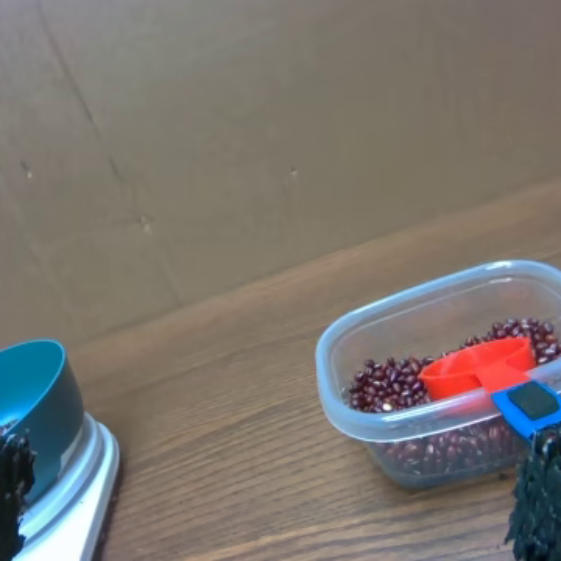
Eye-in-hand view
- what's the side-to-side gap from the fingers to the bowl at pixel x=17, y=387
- Left by 23 cm.
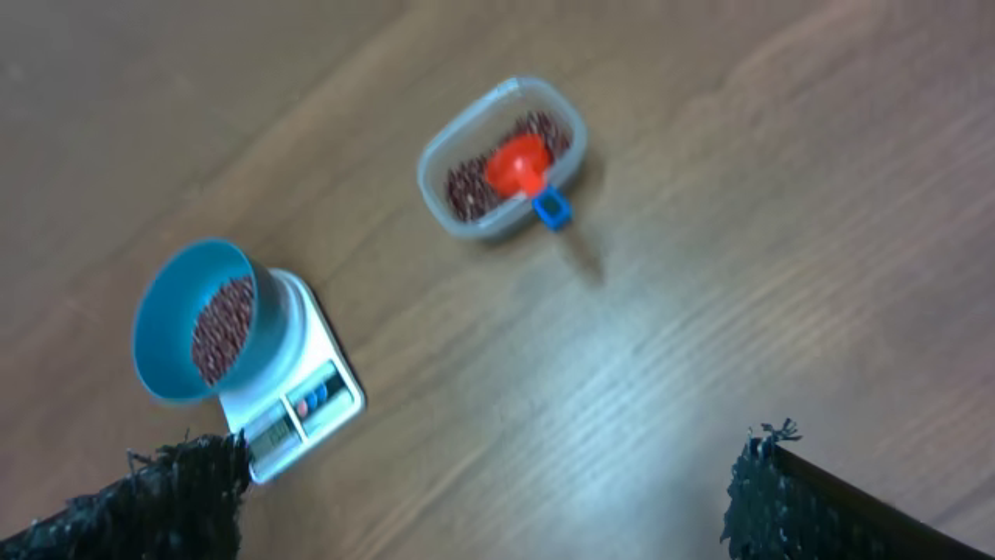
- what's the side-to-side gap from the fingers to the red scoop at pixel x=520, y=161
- Right by 2 cm.
